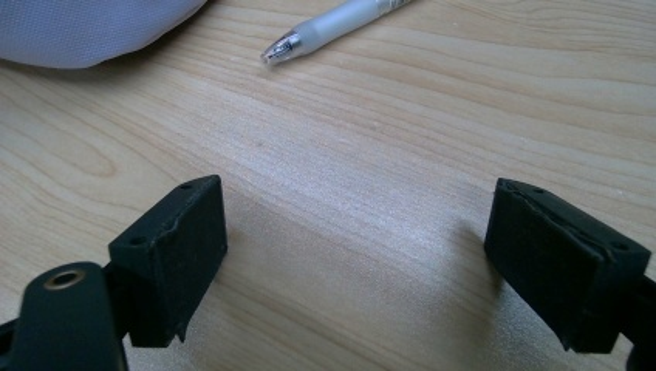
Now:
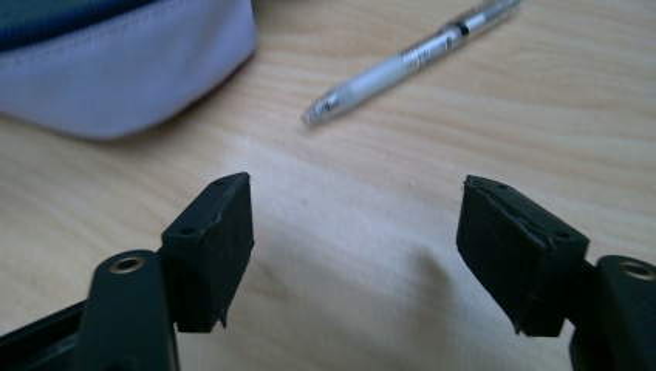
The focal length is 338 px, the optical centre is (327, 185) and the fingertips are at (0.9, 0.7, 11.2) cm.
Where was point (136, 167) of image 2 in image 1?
[87, 109]
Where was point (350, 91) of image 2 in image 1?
[314, 31]
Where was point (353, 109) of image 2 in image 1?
[317, 51]
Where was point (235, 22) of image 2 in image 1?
out of view
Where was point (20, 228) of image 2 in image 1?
out of view
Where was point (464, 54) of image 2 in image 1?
out of view
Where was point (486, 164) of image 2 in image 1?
[456, 107]
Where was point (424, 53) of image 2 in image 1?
out of view
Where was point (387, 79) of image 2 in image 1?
[356, 20]
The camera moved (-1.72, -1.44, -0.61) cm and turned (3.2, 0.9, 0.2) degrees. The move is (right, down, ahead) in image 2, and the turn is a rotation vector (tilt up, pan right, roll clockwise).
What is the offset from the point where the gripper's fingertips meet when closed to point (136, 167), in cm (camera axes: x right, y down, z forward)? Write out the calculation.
In image 1: (87, 109)
Lens distortion: small
Corrected for the turn = (87, 109) rotated by (-3.2, -0.9, -0.2) degrees = (81, 129)
Shift in x = 81 - 136 = -55 px
Pixels from centre = 81 - 327 = -246 px
Depth = (focal length × move right - pixels from centre × move ahead) / shift = (338 × (-1.72) - (-246) × (-0.61)) / (-55) = (-581.36 - 150.06) / (-55) = -731.42 / (-55) = 13.3 cm
Right of the camera = (x - centre x) × depth / focal length = (136 - 327) × 13.3 / 338 = -7.5 cm
Down from the camera = (y - centre y) × depth / focal length = (167 - 185) × 13.3 / 338 = -0.7 cm
Offset = (right, down, depth) - fingertips = (-7.5, -0.7, 13.3) - (0.9, 0.7, 11.2) = (-8.4, -1.4, 2.1) cm
Between the fingers? no
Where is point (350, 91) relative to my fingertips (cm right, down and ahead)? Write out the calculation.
In image 1: (314, 31)
Lens distortion: small
Corrected for the turn = (314, 31) rotated by (-3.2, -0.9, -0.2) degrees = (309, 53)
Shift in x = 309 - 350 = -41 px
Pixels from centre = 309 - 327 = -18 px
Depth = (focal length × move right - pixels from centre × move ahead) / shift = (338 × (-1.72) - (-18) × (-0.61)) / (-41) = (-581.36 - 10.98) / (-41) = -592.34 / (-41) = 14.4 cm
Right of the camera = (x - centre x) × depth / focal length = (350 - 327) × 14.4 / 338 = 1.0 cm
Down from the camera = (y - centre y) × depth / focal length = (91 - 185) × 14.4 / 338 = -4.0 cm
Offset = (right, down, depth) - fingertips = (1.0, -4.0, 14.4) - (0.9, 0.7, 11.2) = (0.1, -4.7, 3.2) cm
Between the fingers? no
